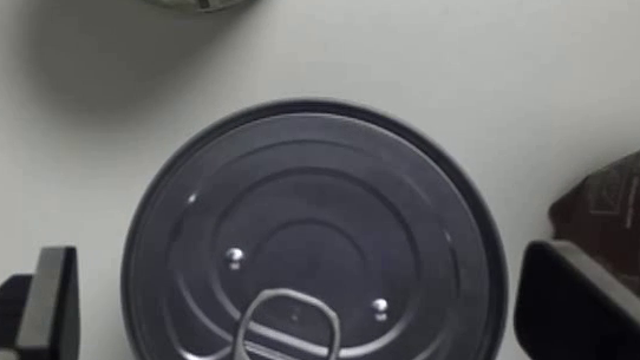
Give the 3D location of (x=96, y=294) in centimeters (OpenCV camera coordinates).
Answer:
(-7.4, 3.8, 26.1)

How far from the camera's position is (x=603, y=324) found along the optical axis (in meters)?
0.142

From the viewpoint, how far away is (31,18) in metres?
0.261

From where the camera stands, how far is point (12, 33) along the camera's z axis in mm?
260

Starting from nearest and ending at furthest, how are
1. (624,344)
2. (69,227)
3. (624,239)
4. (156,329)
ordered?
1. (624,344)
2. (156,329)
3. (624,239)
4. (69,227)

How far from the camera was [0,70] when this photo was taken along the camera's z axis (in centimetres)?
26.0

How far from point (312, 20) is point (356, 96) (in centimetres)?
2.8

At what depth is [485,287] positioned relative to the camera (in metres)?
0.165

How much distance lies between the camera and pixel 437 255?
0.164m

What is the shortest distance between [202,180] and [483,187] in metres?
0.129

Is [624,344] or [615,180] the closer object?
[624,344]

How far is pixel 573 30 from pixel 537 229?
0.205 feet

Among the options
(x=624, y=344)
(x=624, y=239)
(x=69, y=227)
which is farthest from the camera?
(x=69, y=227)

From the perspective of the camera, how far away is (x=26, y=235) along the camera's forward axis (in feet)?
0.853

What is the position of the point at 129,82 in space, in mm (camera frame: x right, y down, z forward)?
(-63, -33, 263)

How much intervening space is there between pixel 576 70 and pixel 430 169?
126mm

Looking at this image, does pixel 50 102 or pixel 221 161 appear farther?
pixel 50 102

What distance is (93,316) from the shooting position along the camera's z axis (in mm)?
261

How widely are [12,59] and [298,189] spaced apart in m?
0.145

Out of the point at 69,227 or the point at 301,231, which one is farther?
the point at 69,227

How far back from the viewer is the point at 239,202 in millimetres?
163

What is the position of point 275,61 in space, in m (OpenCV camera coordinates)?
(-0.015, -0.038, 0.266)
